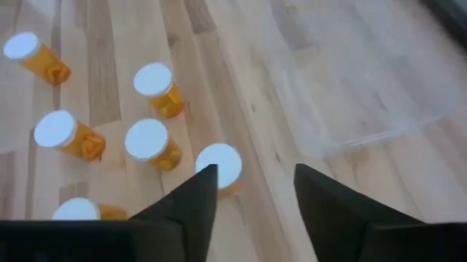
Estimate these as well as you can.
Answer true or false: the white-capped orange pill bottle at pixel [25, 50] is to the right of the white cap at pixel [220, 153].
false
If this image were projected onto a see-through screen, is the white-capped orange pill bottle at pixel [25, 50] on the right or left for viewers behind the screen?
right
